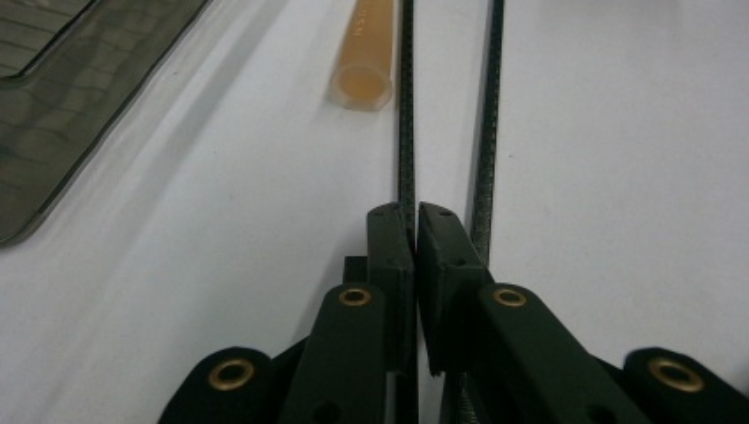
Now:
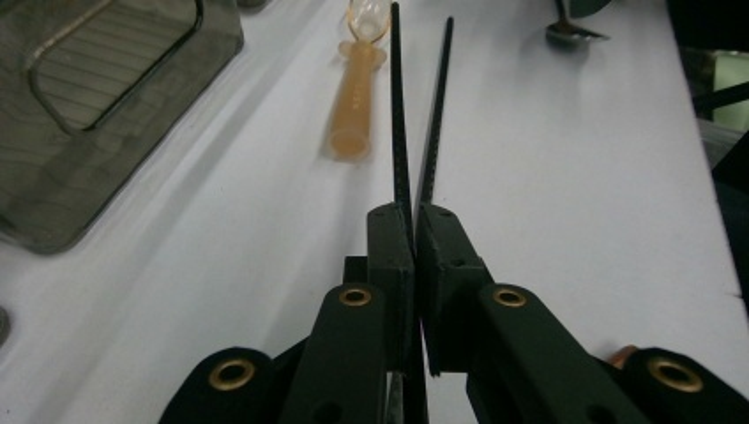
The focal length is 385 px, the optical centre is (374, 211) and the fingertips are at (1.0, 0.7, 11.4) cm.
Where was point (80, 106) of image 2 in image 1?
[13, 48]
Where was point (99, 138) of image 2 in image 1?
[46, 91]
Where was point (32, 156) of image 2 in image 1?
out of view
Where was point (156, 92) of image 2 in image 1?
[123, 31]
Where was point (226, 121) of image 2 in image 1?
[218, 63]
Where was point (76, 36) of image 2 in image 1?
out of view
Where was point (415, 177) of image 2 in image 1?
[469, 129]
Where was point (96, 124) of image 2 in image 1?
[28, 69]
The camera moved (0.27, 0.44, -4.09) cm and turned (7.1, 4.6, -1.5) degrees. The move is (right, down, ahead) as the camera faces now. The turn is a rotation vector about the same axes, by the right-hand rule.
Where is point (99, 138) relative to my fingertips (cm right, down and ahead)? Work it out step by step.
In image 1: (46, 91)
Lens distortion: small
Without the rotation = (46, 91) rotated by (-7.1, -4.6, 1.5) degrees = (4, 126)
Shift in x = 4 - 99 = -95 px
Pixels from centre = 4 - 374 = -370 px
Depth = (focal length * move right - pixels from centre * move ahead) / shift = (385 * 0.27 - (-370) * (-4.09)) / (-95) = (103.95 - 1513.3) / (-95) = -1409.35 / (-95) = 14.8 cm
Right of the camera: about -10.7 cm
Down from the camera: about -2.9 cm
Offset = (right, down, depth) - fingertips = (-10.7, -2.9, 14.8) - (1.0, 0.7, 11.4) = (-11.7, -3.6, 3.4) cm
Is that point where the fingertips would close? no
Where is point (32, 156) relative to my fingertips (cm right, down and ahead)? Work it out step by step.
In image 1: out of view, so can't triangulate
Estimated depth: about 12.1 cm
Right of the camera: about -10.9 cm
Down from the camera: about -1.8 cm
Offset = (right, down, depth) - fingertips = (-10.9, -1.8, 12.1) - (1.0, 0.7, 11.4) = (-11.9, -2.5, 0.7) cm
Is that point where the fingertips would close? no
